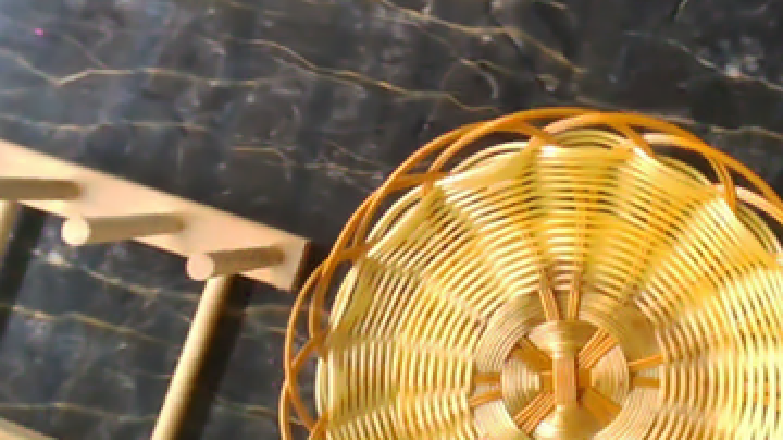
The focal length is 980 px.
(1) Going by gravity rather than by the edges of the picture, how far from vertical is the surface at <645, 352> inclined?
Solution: 82 degrees
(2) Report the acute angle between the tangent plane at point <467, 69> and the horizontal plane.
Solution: 0 degrees
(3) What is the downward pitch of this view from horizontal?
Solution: 82 degrees
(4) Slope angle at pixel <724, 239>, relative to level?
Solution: 22 degrees
